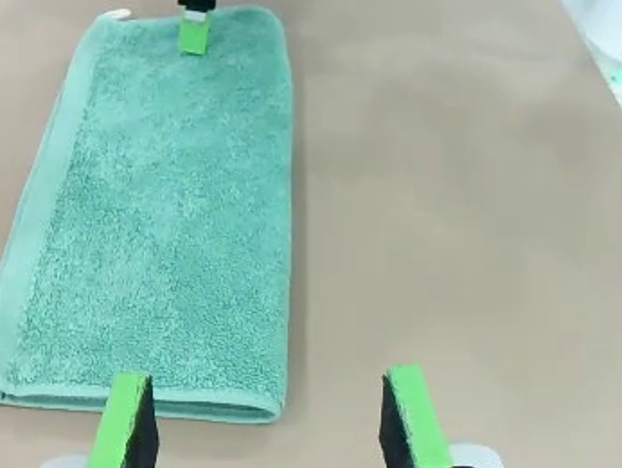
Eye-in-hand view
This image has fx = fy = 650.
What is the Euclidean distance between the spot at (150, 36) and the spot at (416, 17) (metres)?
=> about 0.244m
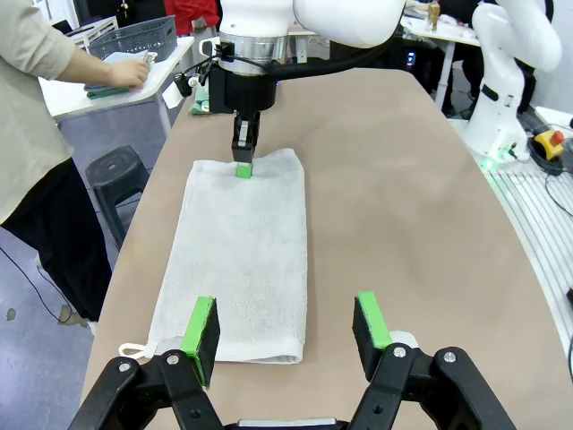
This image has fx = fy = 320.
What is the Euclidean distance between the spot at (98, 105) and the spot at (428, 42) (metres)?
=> about 1.882m
